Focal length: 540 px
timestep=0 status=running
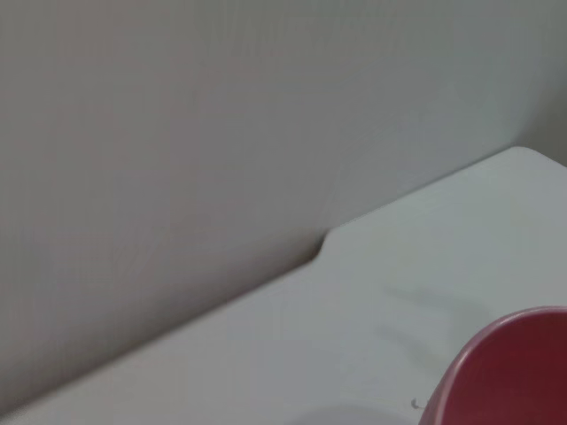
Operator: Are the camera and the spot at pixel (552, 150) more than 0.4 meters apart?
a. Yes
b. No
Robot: a
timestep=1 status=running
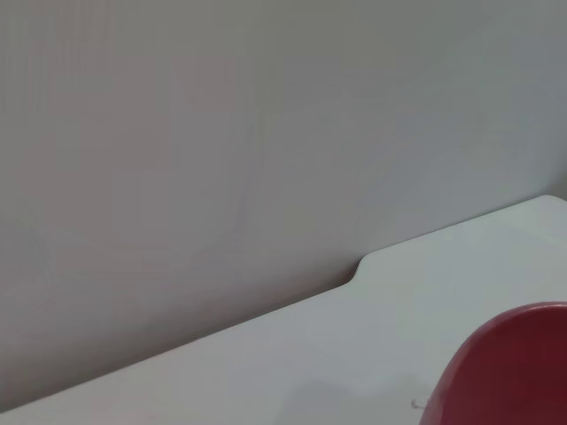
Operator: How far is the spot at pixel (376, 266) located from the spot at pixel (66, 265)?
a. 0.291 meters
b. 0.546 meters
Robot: a
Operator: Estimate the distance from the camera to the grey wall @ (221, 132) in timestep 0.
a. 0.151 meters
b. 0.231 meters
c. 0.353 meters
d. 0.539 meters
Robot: c
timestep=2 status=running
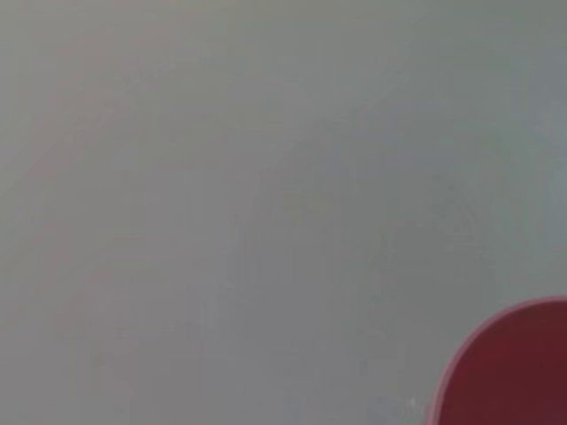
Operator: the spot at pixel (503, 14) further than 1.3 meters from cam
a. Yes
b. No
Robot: b
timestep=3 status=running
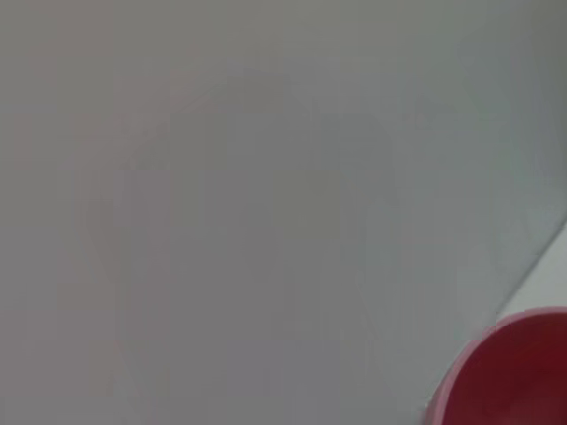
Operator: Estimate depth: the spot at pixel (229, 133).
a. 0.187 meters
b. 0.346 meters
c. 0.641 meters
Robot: b
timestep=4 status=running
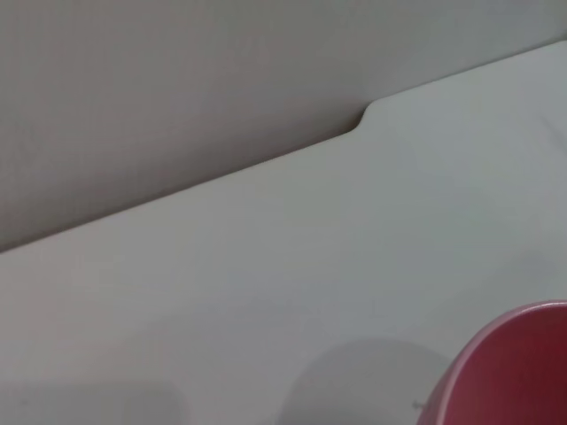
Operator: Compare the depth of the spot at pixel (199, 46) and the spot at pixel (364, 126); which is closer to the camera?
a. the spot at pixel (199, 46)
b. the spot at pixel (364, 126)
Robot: a
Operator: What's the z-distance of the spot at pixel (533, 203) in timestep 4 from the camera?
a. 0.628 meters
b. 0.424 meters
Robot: b
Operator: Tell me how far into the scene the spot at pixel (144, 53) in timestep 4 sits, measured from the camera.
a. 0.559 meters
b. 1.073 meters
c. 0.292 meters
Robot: c
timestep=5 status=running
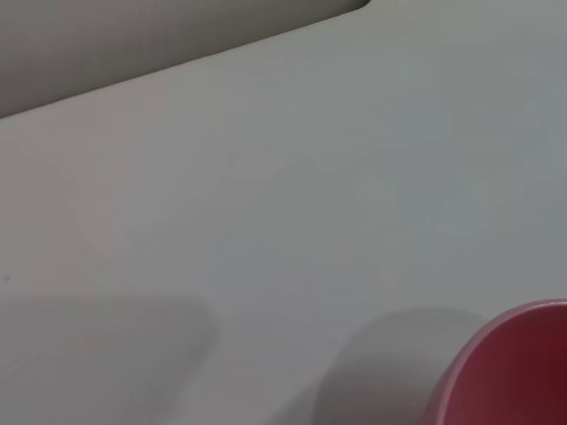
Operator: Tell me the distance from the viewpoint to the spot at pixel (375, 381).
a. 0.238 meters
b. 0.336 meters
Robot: a
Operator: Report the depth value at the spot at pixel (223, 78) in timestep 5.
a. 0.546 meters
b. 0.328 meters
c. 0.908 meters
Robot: b
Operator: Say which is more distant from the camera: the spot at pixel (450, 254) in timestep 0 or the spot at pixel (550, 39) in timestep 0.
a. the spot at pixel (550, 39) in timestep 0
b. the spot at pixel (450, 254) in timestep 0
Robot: a
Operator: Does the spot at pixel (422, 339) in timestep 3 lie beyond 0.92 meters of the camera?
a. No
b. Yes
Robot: a
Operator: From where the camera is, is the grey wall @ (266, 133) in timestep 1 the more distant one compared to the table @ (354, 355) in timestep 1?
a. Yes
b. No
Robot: b
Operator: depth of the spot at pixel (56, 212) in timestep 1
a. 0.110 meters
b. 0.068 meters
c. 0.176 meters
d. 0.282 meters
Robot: d
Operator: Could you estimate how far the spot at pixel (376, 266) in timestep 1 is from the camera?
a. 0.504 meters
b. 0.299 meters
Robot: a
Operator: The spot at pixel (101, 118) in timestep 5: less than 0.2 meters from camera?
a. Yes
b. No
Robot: b
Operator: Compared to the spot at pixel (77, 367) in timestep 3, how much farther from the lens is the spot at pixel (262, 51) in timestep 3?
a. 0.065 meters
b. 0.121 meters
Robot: a
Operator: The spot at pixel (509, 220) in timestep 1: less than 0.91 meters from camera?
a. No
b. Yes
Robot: b
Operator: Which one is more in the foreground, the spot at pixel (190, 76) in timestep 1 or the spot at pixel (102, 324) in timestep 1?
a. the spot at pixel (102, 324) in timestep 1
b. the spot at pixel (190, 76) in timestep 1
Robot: b
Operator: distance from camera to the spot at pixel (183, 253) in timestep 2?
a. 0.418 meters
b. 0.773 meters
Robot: a
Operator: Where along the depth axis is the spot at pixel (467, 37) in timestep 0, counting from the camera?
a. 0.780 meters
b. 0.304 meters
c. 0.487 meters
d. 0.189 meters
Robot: c
